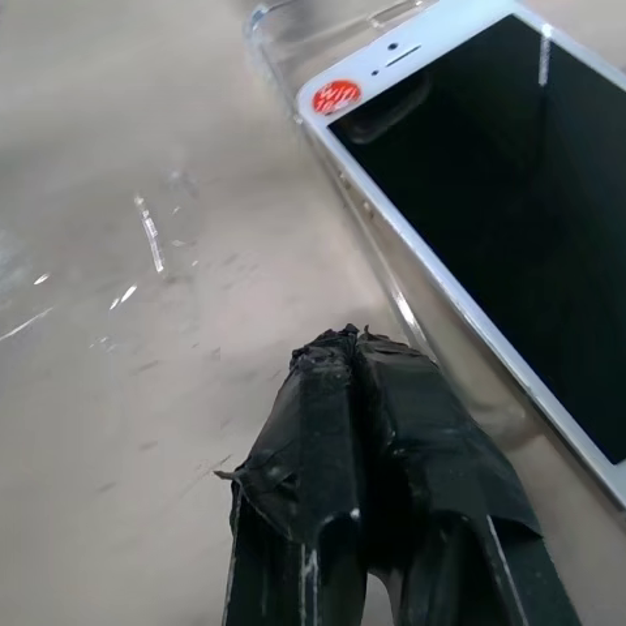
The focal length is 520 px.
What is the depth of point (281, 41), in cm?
16.4
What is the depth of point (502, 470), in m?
0.070
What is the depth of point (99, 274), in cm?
14.6
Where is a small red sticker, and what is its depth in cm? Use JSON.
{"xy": [337, 94], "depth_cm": 13.9}
